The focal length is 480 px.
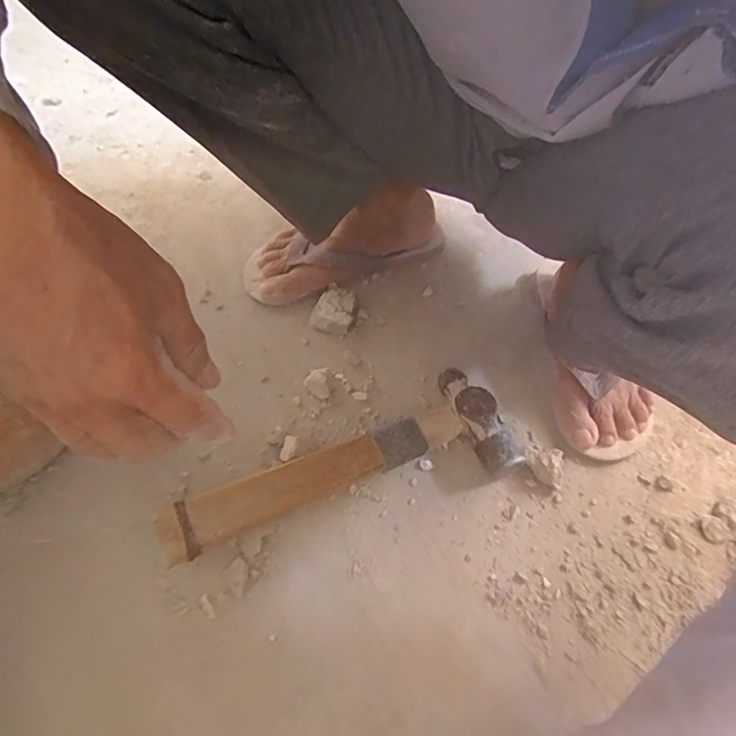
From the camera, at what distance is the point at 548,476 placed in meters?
0.418

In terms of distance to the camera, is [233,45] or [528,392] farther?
[528,392]

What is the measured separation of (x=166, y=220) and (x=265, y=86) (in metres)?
0.329

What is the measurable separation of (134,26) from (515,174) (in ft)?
0.947

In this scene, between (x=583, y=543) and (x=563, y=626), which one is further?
(x=583, y=543)

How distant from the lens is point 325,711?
32.6 centimetres

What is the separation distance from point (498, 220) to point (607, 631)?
36.1 centimetres

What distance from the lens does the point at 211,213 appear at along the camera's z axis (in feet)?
2.014

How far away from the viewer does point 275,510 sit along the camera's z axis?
0.364 metres

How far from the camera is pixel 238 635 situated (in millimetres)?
343

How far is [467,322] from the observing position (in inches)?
21.19

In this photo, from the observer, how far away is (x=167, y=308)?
216 millimetres

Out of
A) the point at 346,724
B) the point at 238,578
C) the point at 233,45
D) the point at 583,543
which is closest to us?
the point at 233,45

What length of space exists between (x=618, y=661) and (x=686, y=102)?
14.23 inches

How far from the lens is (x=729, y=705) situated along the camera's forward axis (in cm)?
21.3

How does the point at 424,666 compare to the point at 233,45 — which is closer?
the point at 233,45

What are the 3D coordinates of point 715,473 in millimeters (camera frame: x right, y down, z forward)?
(324, 98, 451)

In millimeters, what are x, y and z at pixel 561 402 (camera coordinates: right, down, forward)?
(182, 32, 455)

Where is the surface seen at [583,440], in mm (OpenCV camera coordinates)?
(198, 67, 443)

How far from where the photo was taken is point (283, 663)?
1.107 ft

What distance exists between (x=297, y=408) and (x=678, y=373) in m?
0.334

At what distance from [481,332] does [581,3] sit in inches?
13.36

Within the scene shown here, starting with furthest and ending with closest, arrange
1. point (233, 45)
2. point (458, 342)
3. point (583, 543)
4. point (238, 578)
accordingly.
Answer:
1. point (458, 342)
2. point (583, 543)
3. point (238, 578)
4. point (233, 45)
